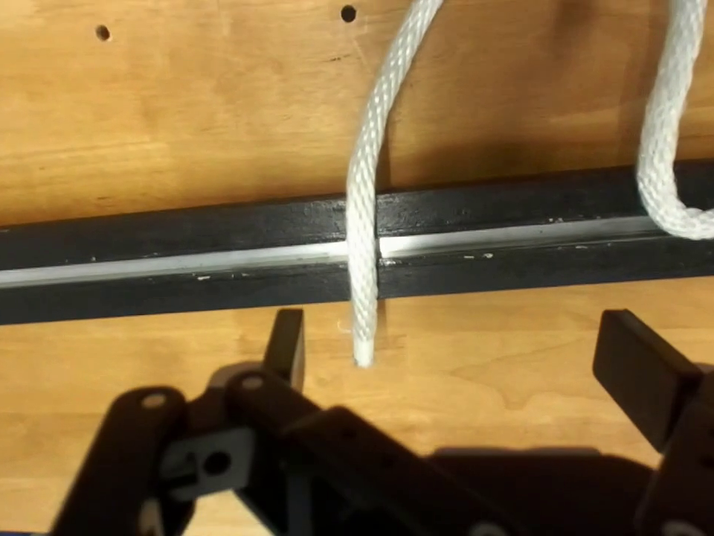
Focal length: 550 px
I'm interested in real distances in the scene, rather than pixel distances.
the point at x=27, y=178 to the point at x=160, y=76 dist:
13.2 centimeters
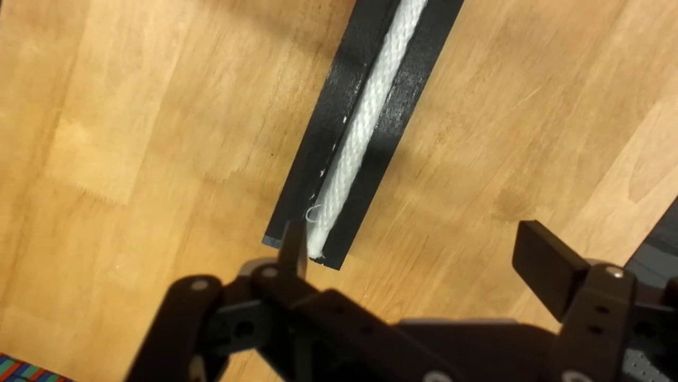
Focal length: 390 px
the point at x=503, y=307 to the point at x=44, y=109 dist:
46.8 centimeters
